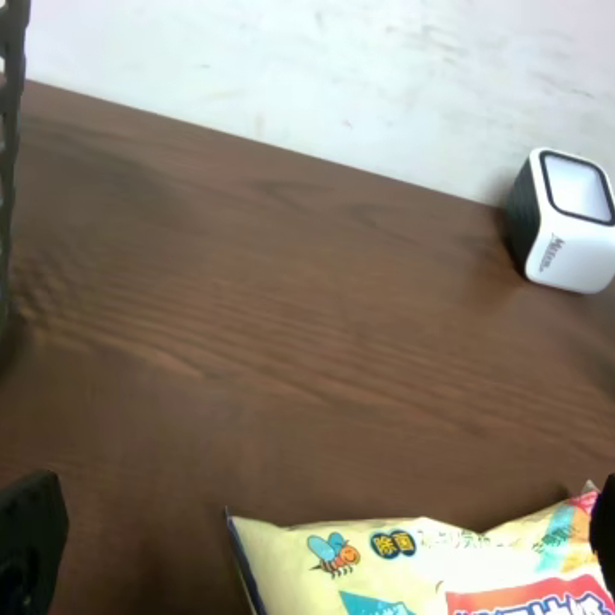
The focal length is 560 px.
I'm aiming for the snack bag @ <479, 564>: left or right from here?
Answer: right
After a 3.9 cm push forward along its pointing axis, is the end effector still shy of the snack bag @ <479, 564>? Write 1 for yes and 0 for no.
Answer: 1
